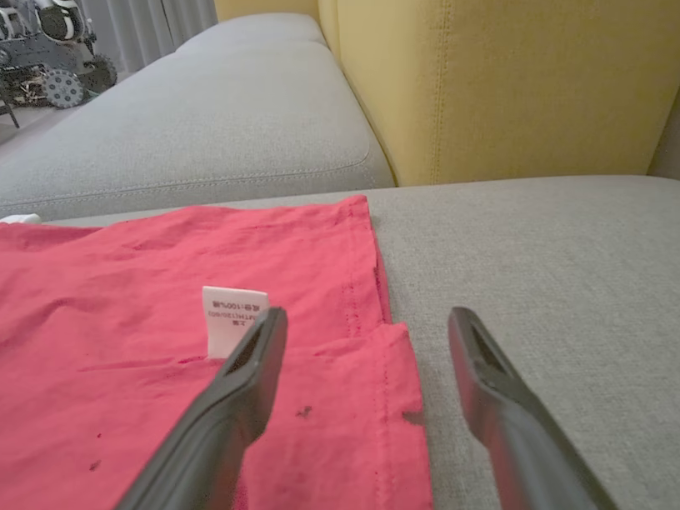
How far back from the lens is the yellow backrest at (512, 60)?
41.5 centimeters
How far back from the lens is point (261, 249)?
26.4 centimeters
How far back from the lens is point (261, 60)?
103.6 centimeters
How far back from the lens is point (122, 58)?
328.0 centimeters
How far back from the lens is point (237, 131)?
57.8 centimeters
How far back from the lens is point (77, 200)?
50.8 centimeters
